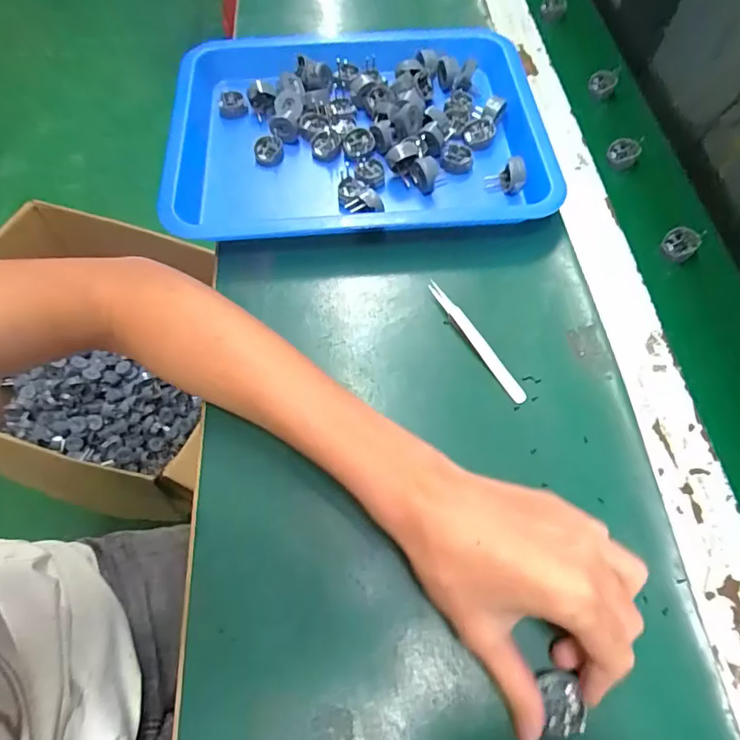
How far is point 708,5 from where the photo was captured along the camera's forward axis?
0.96 m

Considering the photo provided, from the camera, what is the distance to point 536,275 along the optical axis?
38.8 cm

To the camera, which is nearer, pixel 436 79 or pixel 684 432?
pixel 684 432

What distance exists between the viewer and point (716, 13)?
3.212 feet

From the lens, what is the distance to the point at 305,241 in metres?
0.41

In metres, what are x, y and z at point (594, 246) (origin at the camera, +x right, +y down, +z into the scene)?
(0.190, -0.105, 0.409)

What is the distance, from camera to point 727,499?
12.18 inches

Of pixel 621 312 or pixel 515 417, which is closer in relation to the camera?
pixel 515 417

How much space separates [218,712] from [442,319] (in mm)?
286

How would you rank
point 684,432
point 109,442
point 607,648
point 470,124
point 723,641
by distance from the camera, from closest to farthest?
1. point 607,648
2. point 723,641
3. point 684,432
4. point 470,124
5. point 109,442

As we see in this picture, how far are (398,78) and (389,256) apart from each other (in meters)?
0.21

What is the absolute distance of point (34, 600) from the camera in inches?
15.87

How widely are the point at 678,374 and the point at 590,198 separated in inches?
7.15

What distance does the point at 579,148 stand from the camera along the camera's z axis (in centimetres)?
46.4

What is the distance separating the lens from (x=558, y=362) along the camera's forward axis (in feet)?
1.15

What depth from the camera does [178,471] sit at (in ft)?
2.26

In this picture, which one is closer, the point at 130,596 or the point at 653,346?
the point at 653,346

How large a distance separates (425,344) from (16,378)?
0.94 meters

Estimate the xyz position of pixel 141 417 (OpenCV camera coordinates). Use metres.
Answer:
(-0.419, 0.087, 0.886)

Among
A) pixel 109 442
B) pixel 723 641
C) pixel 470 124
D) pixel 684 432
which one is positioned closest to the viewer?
pixel 723 641

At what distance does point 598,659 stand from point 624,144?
44.3 cm

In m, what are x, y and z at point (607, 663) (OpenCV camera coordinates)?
(0.110, 0.136, 0.224)

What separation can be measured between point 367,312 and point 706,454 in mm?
254
